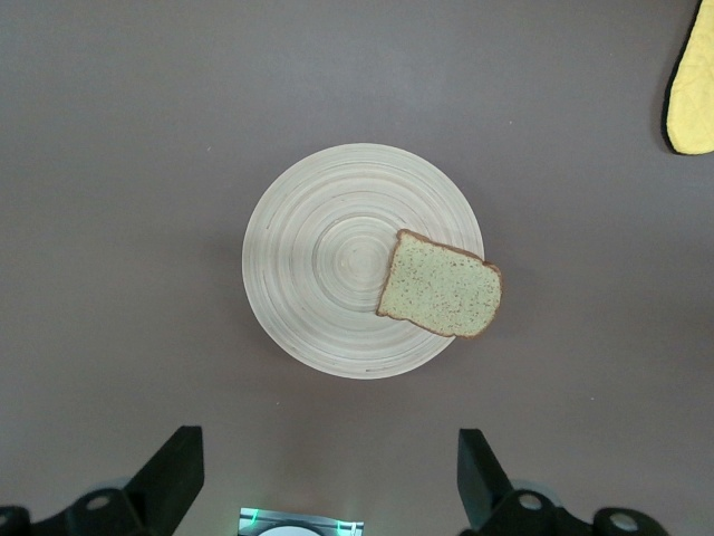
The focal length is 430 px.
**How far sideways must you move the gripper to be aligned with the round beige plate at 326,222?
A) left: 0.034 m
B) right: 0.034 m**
A)

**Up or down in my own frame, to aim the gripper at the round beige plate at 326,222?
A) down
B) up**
B)

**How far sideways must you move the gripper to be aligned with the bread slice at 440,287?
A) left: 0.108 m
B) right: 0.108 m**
B)

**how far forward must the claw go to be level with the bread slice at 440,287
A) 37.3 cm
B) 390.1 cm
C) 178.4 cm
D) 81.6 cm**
A)

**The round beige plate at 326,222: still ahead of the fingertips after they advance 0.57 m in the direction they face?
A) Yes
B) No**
B)

